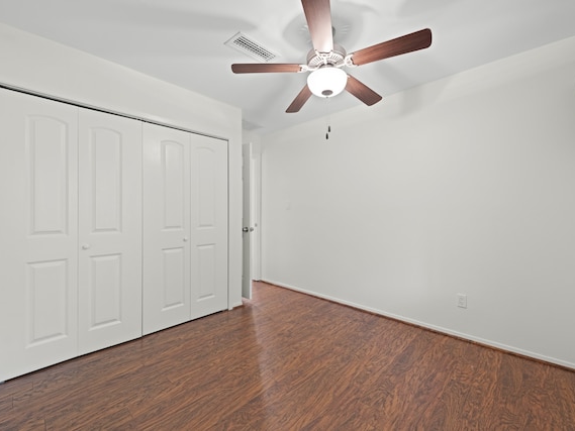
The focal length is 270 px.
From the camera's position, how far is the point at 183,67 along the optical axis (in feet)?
7.80

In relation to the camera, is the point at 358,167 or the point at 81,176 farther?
the point at 358,167

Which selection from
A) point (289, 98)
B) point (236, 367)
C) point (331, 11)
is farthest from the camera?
point (289, 98)

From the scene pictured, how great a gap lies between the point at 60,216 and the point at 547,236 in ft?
12.1

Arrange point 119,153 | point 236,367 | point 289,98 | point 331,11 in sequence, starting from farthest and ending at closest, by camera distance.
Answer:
point 289,98
point 119,153
point 236,367
point 331,11

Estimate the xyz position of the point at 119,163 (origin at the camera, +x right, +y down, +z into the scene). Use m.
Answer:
(-1.43, -0.45, 2.38)

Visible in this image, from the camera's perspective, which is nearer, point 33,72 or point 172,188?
point 33,72

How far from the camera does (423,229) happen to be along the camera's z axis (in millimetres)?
2622

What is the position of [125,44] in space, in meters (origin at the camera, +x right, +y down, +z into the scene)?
(-1.21, -1.29, 2.09)

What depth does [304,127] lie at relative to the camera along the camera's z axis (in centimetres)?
374

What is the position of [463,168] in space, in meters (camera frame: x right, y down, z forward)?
(1.59, -0.43, 2.37)

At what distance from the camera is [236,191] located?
3.26 meters

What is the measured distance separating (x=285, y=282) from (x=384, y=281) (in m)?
1.61

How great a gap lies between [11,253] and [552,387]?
3.71 meters

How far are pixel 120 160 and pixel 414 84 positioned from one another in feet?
9.28

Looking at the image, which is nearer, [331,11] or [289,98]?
[331,11]

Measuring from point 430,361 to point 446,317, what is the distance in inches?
23.9

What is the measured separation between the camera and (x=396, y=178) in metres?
2.81

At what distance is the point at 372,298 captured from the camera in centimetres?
304

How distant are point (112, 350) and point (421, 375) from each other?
2.43 metres

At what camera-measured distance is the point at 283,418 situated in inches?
59.7

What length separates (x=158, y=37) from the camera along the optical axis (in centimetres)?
200

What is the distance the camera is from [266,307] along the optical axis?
3.24 m
